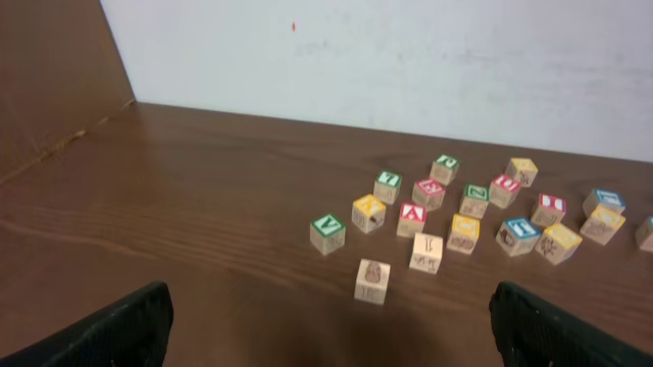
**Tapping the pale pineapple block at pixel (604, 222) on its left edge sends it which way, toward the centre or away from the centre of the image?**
Away from the centre

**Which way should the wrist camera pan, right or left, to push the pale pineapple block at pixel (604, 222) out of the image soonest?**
Left

